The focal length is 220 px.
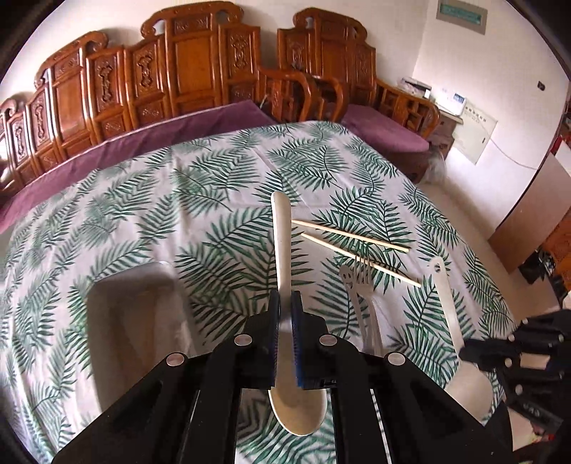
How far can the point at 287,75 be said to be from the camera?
63.9 cm

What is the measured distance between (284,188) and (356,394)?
35.0 centimetres

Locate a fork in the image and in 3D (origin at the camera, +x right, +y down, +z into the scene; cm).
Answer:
(368, 286), at (10.9, 5.7, 27.2)

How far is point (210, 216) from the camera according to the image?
1.057ft

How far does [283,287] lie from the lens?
12.9 centimetres

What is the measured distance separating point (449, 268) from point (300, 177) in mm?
320

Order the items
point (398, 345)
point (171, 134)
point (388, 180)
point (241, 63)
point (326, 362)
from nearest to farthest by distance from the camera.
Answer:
point (326, 362), point (398, 345), point (388, 180), point (171, 134), point (241, 63)

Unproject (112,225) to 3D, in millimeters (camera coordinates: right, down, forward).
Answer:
(-301, -31, 294)

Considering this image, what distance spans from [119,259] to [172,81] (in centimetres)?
98.8

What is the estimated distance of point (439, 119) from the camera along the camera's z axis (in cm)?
81.6

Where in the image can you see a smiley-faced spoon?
[348,282]

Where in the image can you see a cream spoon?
(284, 271)

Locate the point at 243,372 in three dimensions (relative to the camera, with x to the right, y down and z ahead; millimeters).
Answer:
(-15, 46, 68)

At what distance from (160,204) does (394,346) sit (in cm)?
41.0

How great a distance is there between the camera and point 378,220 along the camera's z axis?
350mm

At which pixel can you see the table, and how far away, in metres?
(186, 200), 0.338 metres

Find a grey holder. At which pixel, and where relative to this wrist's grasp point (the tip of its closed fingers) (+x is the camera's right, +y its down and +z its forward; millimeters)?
[136,321], offset (-180, 60, 78)

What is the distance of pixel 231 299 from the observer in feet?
0.81

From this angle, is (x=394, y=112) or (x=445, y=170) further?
(x=445, y=170)

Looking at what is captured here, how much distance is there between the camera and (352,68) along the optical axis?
1017 mm

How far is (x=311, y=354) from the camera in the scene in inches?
2.93

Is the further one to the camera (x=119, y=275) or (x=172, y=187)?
(x=172, y=187)
